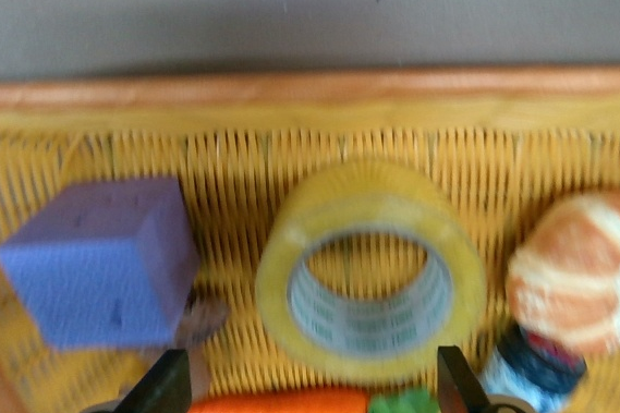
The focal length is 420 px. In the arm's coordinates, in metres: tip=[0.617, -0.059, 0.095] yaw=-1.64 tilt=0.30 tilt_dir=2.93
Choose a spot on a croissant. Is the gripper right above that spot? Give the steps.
Croissant: at (584, 268)
Spot straight below the gripper: (328, 238)
Gap right in the image ≈ 0.127 m
Gap up in the image ≈ 0.006 m (measured parallel to the ground, though from here the point appears below the landing spot)
Image right, in the arm's axes = (cos(yaw), sin(yaw)) = (cos(-1.64), sin(-1.64)) = (-0.069, -0.998)
Image up, in the arm's axes = (-sin(yaw), cos(yaw)) = (0.998, -0.069)
Move = gap right × image right + gap up × image up = 0.127 × (-0.069, -0.998) + 0.006 × (0.998, -0.069) = (-0.003, -0.127) m
Target = tip + move = (0.617, -0.059) + (-0.003, -0.127) = (0.614, -0.186) m
Length of the move = √((-0.003)² + (-0.127)²) = 0.127 m
Lined up (within 0.02 m)? 0.127 ≥ 0.02, so no
